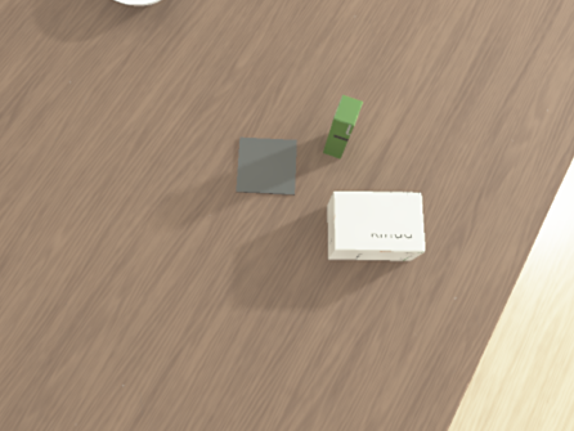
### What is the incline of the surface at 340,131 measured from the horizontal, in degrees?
90°

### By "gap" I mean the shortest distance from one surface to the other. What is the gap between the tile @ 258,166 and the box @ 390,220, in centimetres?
2.9 centimeters

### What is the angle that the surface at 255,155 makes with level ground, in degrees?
0°

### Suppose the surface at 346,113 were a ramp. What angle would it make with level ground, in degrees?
1°

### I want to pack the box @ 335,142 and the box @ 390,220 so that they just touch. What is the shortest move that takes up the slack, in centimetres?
4.2 centimeters

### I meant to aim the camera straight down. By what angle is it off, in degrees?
15°

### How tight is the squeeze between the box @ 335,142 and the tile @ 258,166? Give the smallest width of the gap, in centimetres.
2.3 centimeters

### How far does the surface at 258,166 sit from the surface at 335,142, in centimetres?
7.1 centimeters

